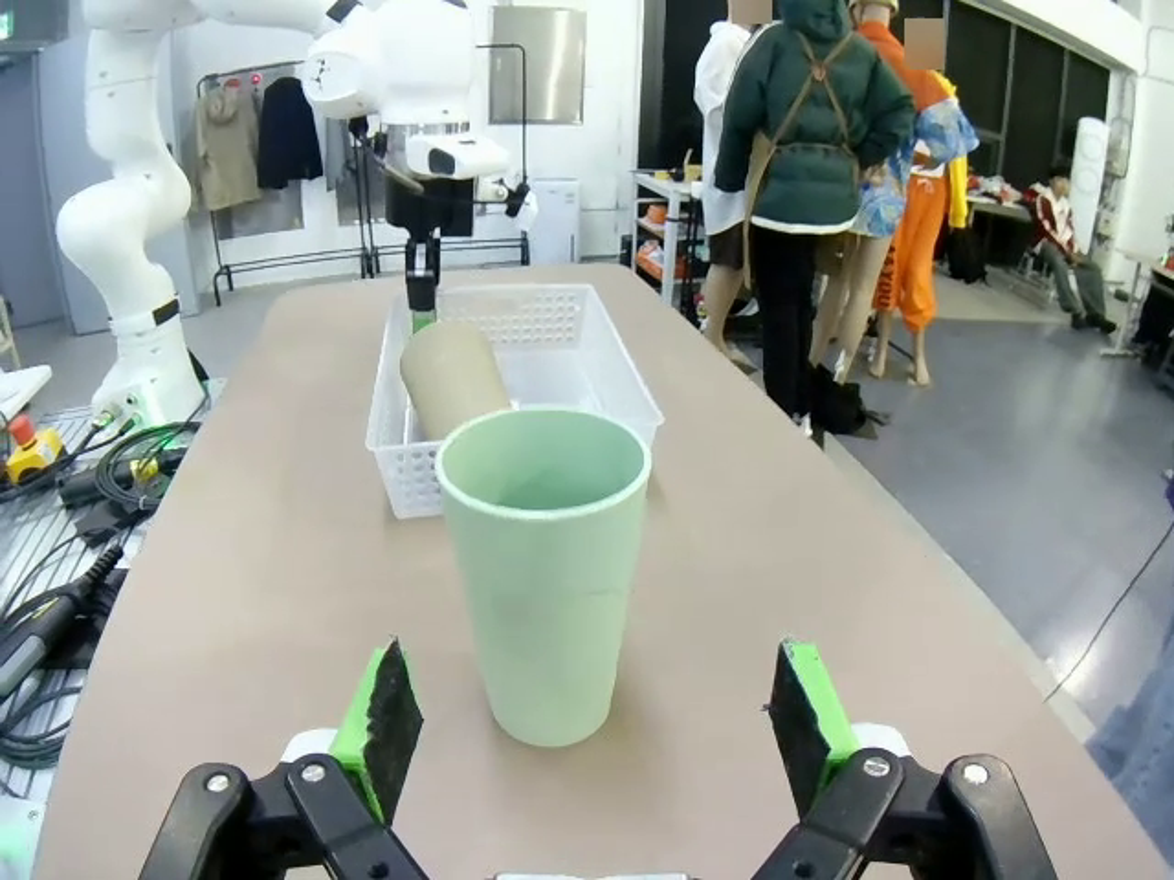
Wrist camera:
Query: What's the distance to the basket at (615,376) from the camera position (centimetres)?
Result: 58.7cm.
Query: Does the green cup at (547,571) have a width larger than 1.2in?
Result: Yes.
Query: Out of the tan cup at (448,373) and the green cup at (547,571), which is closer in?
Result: Pretty sure it's the green cup.
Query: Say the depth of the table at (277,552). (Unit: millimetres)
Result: The camera is 446mm from the table at (277,552).
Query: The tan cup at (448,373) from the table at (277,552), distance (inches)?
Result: Straight line: 7.5in.
